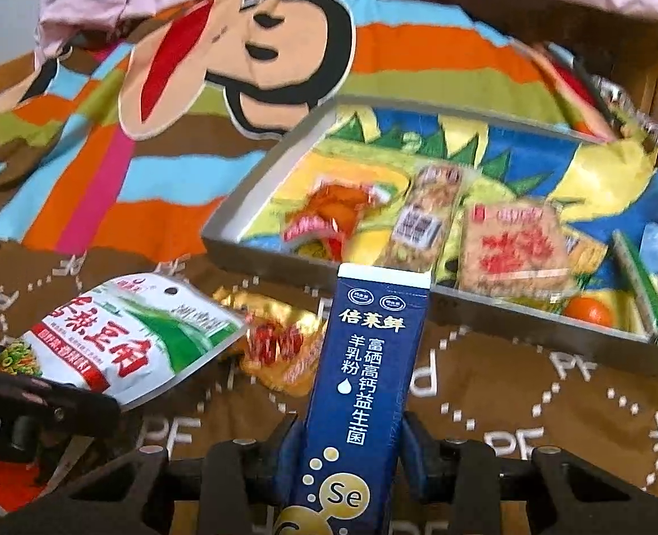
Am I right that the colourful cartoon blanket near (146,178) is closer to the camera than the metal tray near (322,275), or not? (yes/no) no
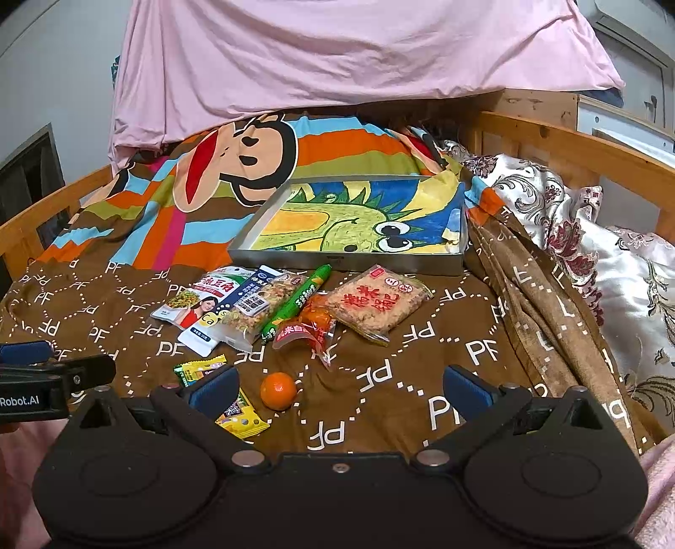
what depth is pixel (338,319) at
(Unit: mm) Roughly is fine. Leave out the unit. 316
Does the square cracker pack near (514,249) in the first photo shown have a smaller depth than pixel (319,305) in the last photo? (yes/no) yes
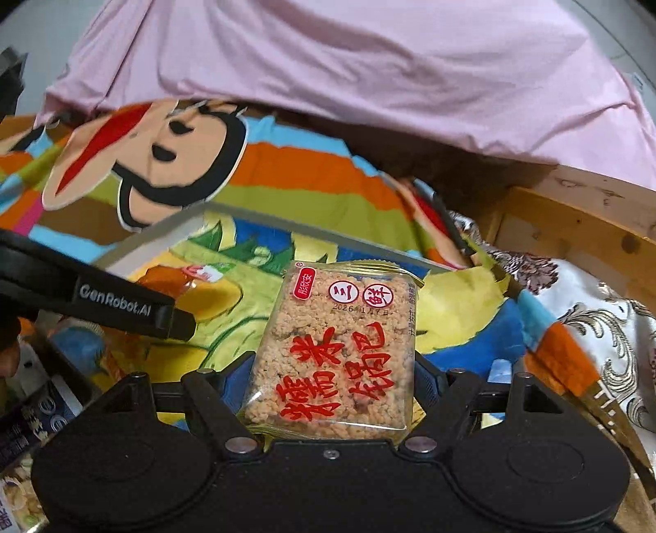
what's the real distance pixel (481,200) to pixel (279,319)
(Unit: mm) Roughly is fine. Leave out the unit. 602
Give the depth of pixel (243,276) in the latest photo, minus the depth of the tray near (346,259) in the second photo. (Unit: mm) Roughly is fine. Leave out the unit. -130
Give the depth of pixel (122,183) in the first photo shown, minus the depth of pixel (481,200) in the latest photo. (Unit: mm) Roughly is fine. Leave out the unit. -182
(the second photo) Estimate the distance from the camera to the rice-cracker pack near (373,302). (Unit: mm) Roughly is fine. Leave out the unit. 318
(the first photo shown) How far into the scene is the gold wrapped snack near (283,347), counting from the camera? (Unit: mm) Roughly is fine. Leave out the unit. 259
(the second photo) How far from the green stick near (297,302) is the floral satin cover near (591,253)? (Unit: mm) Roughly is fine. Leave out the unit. 336
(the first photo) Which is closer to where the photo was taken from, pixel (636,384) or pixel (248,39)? pixel (636,384)
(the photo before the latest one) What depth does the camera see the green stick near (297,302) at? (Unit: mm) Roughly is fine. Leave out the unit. 363
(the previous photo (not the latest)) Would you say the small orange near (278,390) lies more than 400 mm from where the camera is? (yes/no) no
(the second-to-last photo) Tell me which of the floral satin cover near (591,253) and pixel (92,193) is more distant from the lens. pixel (92,193)
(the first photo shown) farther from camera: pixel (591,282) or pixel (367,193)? pixel (367,193)
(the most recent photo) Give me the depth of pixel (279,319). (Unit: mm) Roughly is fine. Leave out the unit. 133
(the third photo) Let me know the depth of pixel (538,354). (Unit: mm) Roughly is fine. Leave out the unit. 214
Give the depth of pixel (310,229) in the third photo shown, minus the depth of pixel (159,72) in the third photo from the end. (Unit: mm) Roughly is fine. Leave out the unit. -158
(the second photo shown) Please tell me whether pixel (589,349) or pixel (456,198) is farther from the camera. pixel (456,198)
